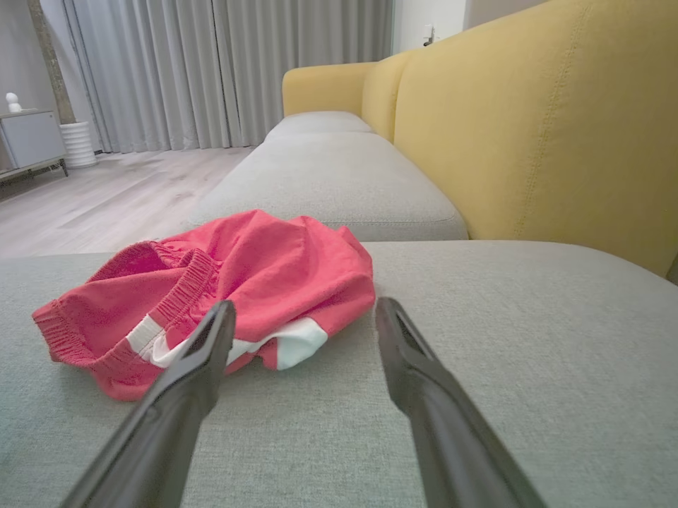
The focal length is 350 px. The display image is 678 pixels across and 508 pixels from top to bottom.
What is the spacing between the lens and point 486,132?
689mm

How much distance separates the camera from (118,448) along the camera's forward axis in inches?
2.40

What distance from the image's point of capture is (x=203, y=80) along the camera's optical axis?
3370 millimetres

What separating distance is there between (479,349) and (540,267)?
19.2 cm

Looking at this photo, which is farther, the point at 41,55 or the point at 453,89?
the point at 41,55

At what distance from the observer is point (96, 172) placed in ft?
8.811

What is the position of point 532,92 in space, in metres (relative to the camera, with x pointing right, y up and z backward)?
(0.287, 0.240, -0.566)

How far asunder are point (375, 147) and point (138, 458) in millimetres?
1265

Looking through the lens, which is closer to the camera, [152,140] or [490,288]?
[490,288]

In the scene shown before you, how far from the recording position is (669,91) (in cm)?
51.1

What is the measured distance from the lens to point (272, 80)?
3.422 m

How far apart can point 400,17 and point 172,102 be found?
222.2cm

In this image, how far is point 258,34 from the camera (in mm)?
3264

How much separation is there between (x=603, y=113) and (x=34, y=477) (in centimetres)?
72.2

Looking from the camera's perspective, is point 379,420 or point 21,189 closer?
point 379,420

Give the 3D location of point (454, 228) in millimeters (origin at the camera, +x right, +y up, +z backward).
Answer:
(215, 46, -690)

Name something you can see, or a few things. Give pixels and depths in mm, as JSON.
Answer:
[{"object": "ribbed waistband", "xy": [186, 281], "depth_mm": 234}]

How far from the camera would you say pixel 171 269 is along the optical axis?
24.9 centimetres
